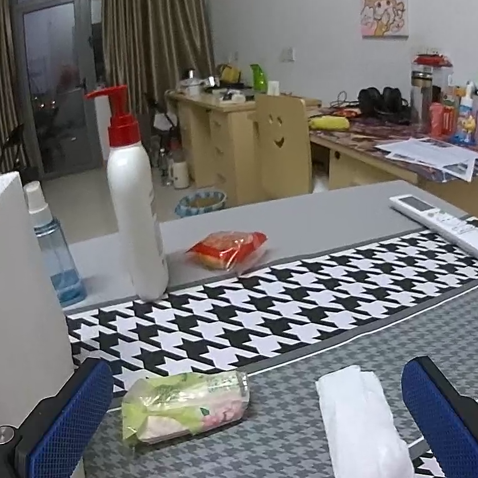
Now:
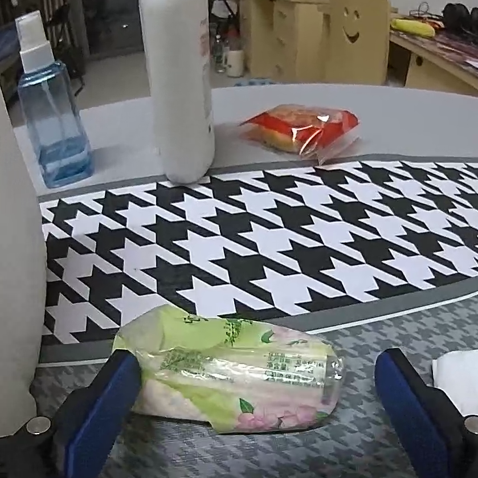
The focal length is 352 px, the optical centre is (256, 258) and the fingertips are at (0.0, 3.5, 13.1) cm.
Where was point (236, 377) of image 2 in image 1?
[192, 398]
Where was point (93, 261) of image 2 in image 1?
[100, 354]
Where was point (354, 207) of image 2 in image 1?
[264, 300]
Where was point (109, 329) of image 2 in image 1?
[118, 392]
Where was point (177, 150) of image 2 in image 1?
[143, 279]
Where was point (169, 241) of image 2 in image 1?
[147, 338]
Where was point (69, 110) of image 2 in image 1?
[65, 252]
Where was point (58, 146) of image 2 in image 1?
[58, 277]
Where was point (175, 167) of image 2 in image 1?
[144, 290]
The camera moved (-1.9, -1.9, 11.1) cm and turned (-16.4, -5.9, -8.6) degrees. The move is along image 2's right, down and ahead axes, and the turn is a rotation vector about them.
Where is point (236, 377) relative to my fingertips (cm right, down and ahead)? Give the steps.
Same point in image 1: (192, 398)
Lens distortion: too large to triangulate
Depth by eye: about 11.2 cm
Right of the camera = (x - centre x) * depth / focal length = (236 - 256) * 11.2 / 352 = -0.6 cm
Down from the camera = (y - centre y) * depth / focal length = (377 - 258) * 11.2 / 352 = 3.8 cm
From the fingertips = (right, down, depth) - fingertips = (-0.6, 3.8, 11.2) - (0.0, 3.5, 13.1) = (-0.6, 0.3, -1.9) cm
Between the fingers? yes
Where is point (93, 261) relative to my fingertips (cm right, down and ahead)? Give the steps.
Same point in image 1: (100, 354)
Lens distortion: too large to triangulate
Depth by eye: about 17.8 cm
Right of the camera: about -8.9 cm
Down from the camera: about 0.2 cm
From the fingertips = (right, down, depth) - fingertips = (-8.9, 0.2, 17.8) - (0.0, 3.5, 13.1) = (-8.9, -3.3, 4.7) cm
Between the fingers? no
